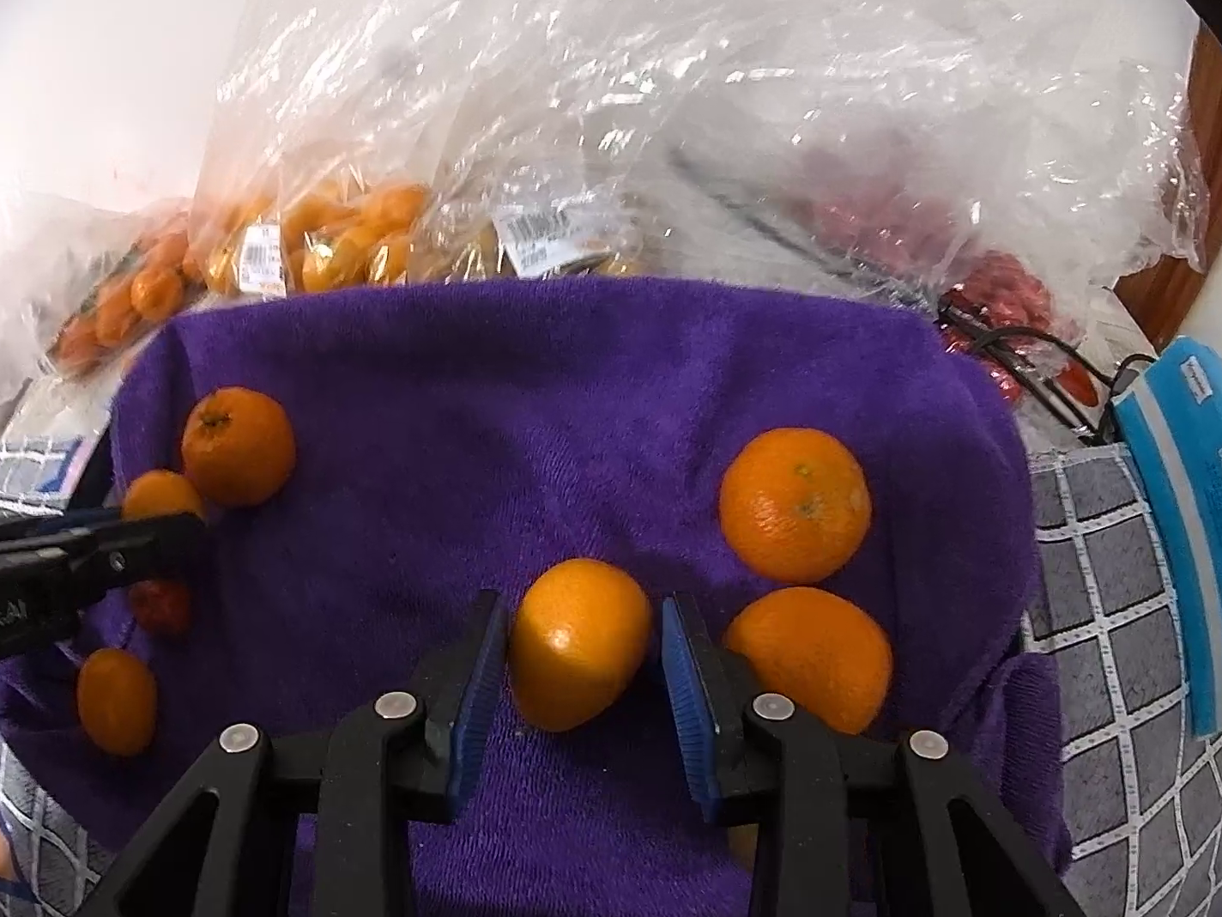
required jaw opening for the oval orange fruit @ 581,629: 1.1 in
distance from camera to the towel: 6.8 in
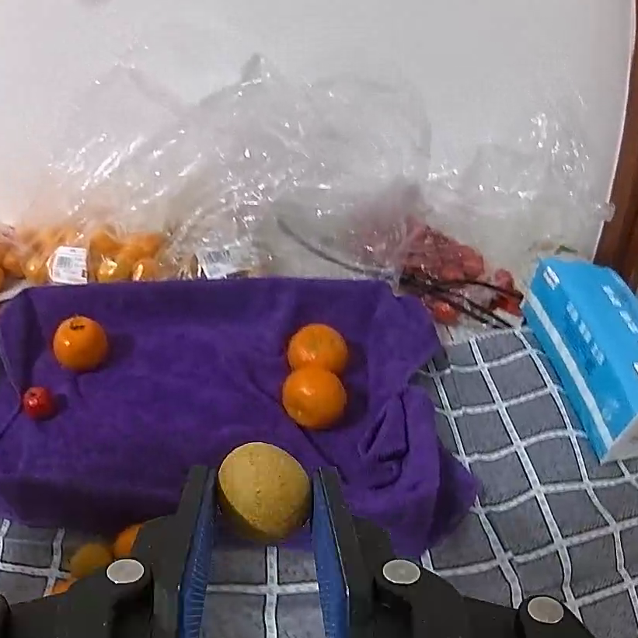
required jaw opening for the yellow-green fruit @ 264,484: 0.9 in
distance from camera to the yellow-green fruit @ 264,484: 4.2 in
